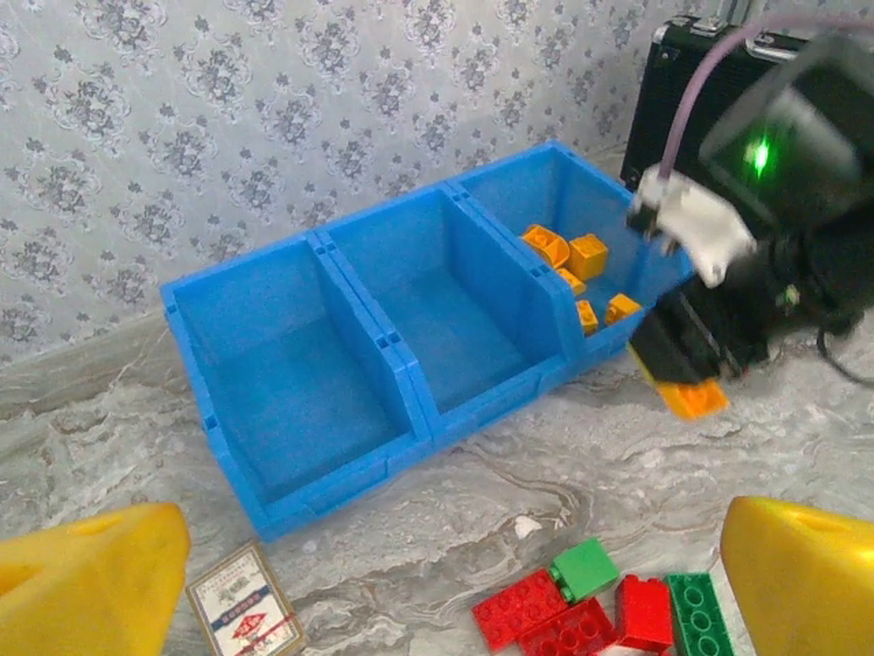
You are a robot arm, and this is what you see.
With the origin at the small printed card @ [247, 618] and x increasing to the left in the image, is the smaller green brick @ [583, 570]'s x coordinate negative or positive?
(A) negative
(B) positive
A
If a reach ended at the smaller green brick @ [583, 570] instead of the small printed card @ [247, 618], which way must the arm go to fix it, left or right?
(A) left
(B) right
A
